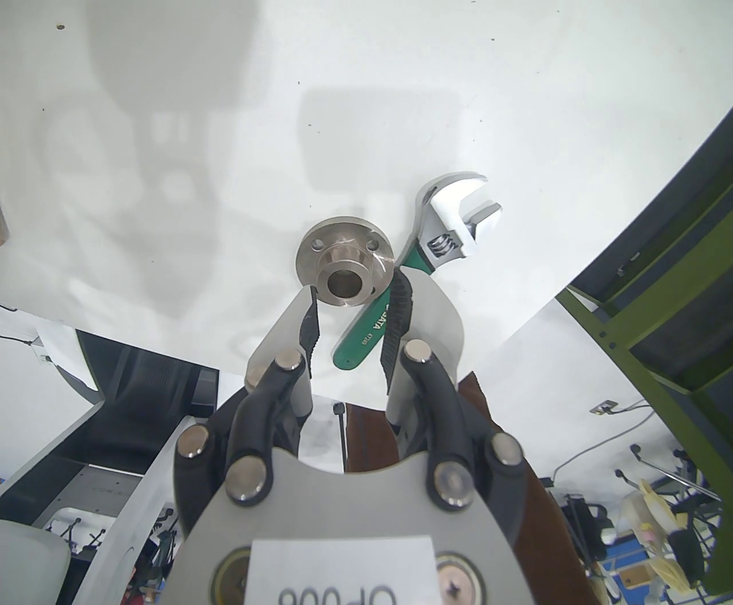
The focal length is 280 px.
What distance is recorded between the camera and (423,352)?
0.084 meters

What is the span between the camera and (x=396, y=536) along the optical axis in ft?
0.163

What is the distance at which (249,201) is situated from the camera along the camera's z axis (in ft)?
0.468

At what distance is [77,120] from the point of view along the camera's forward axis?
0.388ft

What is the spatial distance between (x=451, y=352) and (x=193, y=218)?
146 millimetres

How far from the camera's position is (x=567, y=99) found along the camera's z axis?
0.112m

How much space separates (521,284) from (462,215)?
6.6 centimetres

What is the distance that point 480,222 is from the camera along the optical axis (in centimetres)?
13.8

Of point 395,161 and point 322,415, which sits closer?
point 395,161

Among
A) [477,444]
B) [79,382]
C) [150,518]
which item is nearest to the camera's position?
[477,444]

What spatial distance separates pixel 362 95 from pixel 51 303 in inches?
9.83

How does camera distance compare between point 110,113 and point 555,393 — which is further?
point 555,393

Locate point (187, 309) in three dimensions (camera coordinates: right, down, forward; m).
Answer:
(-0.114, 0.012, 0.187)

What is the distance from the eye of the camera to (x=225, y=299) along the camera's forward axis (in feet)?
0.594

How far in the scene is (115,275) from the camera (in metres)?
0.171

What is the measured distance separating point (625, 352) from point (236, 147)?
623mm

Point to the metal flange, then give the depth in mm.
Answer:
[343, 258], 139 mm

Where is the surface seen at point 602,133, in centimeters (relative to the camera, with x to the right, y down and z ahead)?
(11.8, -7.5, 11.9)
